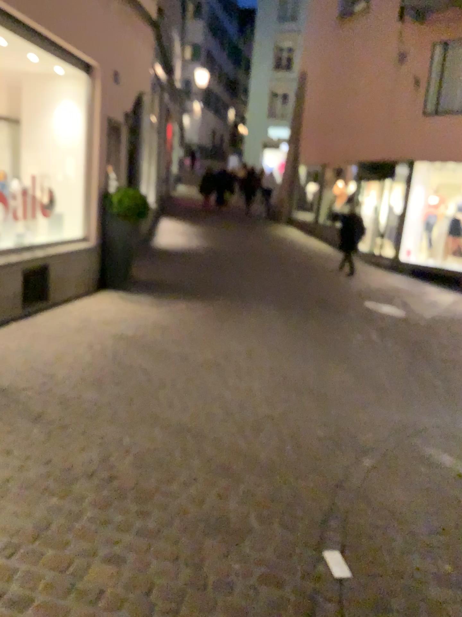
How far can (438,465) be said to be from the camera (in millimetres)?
3496

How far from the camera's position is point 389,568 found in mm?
2170

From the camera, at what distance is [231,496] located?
255 centimetres

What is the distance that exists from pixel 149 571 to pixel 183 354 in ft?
10.0

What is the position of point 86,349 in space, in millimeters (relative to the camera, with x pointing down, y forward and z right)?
(413, 4480, -1244)

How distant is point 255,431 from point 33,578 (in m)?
1.89

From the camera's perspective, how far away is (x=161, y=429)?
322 centimetres

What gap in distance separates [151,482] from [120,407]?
0.95 metres

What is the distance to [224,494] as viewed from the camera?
8.41 ft

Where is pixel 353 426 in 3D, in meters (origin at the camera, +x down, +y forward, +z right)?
(0.97, 4.02, 0.96)

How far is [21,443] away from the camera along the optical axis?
8.83 feet

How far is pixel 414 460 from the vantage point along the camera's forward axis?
3525mm

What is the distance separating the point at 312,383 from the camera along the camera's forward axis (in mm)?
4891

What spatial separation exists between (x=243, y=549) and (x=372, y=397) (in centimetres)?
305

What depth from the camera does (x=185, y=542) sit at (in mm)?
2121

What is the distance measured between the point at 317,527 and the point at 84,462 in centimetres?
119

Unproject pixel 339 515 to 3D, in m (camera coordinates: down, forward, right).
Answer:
(1.06, 2.57, 0.54)
